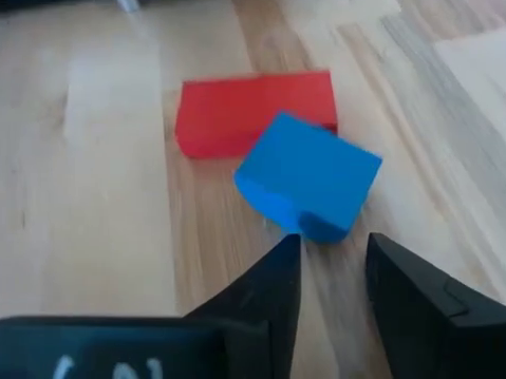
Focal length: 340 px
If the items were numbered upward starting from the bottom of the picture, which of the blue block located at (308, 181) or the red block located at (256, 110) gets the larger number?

The red block

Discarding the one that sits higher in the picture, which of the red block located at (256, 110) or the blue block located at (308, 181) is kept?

The blue block

